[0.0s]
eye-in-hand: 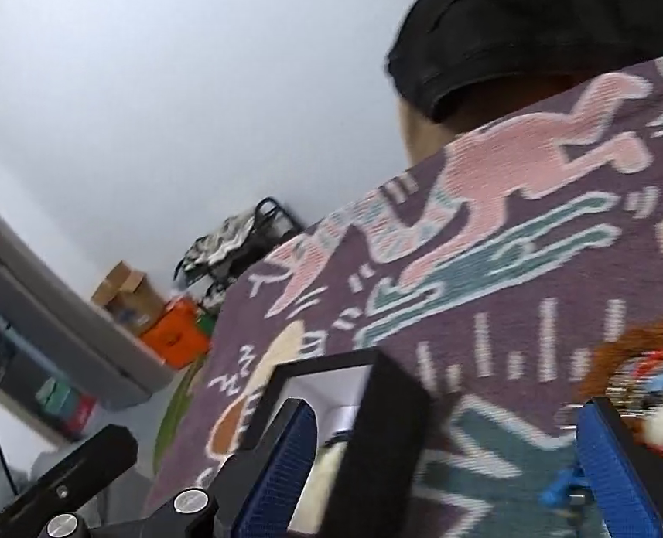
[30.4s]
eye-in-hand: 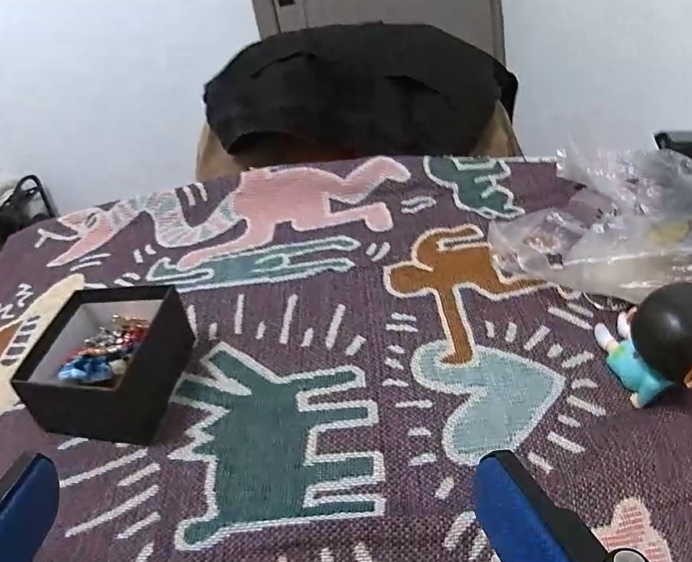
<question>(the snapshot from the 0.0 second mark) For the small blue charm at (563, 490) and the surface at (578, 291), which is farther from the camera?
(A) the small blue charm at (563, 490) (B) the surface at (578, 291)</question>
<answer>(B)</answer>
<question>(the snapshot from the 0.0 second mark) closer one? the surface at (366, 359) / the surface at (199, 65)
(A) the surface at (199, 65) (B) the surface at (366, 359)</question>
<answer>(B)</answer>
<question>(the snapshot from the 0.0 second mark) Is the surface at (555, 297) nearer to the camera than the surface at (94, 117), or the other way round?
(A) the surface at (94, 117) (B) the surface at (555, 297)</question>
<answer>(B)</answer>
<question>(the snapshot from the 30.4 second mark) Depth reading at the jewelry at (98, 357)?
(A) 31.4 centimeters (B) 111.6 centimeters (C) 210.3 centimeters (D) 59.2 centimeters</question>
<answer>(A)</answer>
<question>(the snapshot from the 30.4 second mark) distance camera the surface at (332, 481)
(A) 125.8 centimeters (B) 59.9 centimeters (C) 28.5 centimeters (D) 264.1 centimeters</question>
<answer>(C)</answer>
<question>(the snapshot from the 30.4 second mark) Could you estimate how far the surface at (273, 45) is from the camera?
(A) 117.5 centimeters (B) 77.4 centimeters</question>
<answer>(B)</answer>
